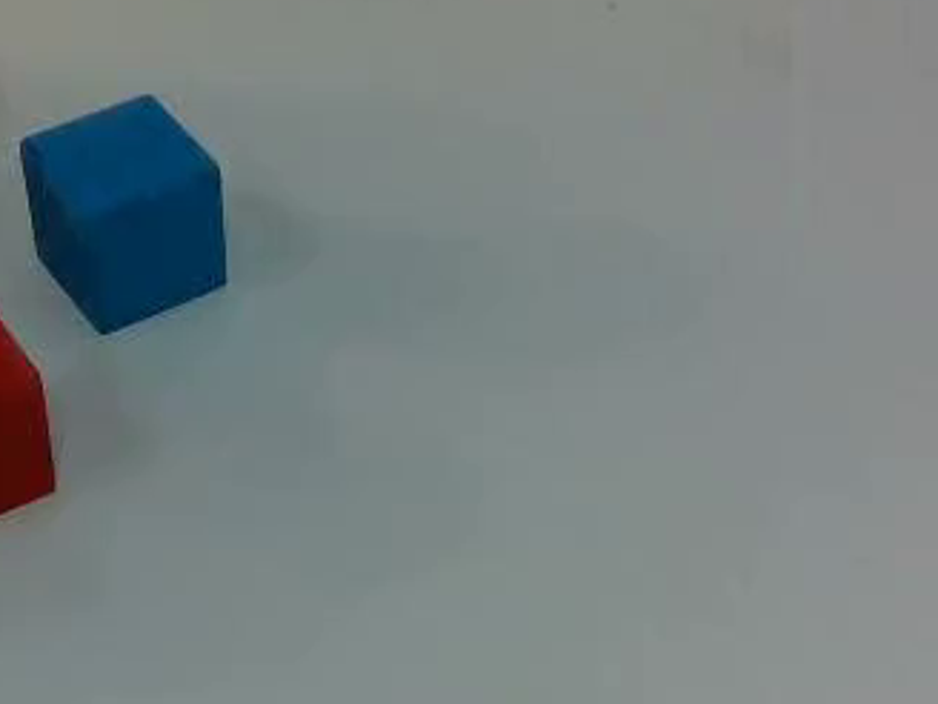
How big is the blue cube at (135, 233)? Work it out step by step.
True span ≈ 6.8 cm
Edges: (93, 111), (163, 311)
Span in the image = √((163 − 93)² + (311 − 111)²) = 212 px
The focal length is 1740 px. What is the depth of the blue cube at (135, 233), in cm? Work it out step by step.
Distance from the camera = focal length × true span ÷ span in the image = 1740 × 6.8 ÷ 212 = 55.8 cm
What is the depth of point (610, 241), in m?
0.605
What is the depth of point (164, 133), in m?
0.569
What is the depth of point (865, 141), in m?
0.637
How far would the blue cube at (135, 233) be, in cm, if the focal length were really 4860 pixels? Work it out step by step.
Distance from the camera = focal length × true span ÷ span in the image = 4860 × 6.8 ÷ 212 = 155.9 cm
